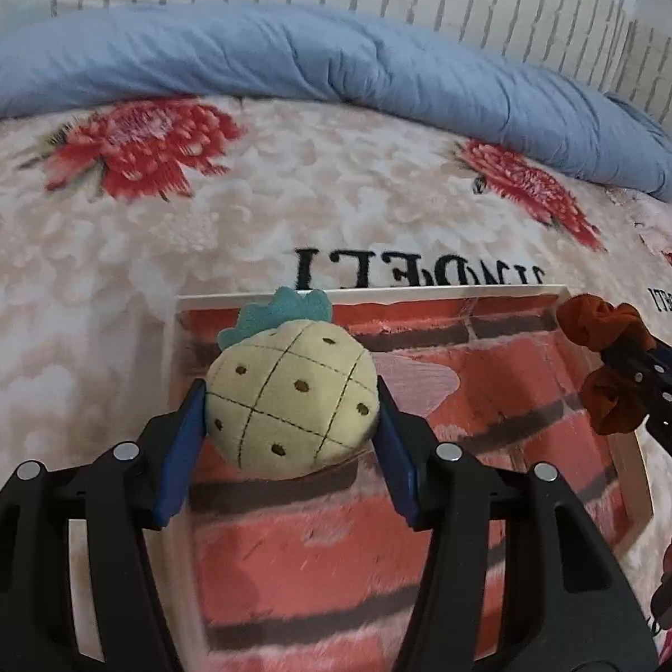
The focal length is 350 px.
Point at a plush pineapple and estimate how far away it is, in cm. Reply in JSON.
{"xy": [292, 403], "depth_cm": 9.8}
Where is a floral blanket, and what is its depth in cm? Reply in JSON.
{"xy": [5, 307], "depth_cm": 19.9}
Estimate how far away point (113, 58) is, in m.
0.386
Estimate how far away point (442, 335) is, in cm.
23.0
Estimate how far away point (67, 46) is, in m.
0.370
